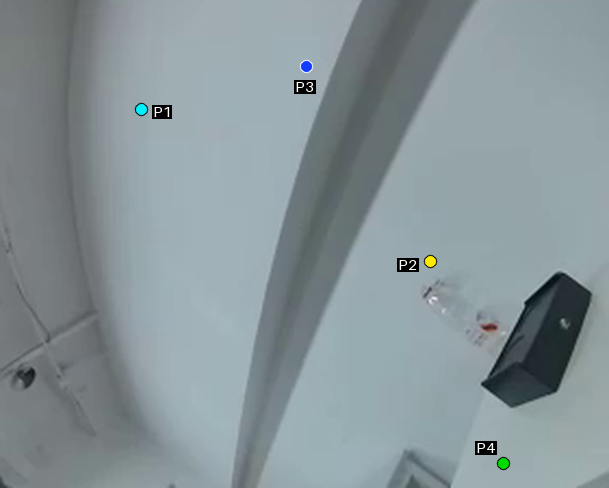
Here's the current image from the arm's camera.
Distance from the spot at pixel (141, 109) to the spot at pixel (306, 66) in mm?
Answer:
817
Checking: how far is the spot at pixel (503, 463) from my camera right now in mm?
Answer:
356
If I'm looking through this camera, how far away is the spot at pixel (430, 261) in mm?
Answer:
847
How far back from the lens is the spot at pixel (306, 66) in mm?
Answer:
770
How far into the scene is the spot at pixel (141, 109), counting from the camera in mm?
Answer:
1285
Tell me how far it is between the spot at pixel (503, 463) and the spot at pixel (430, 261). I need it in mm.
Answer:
569
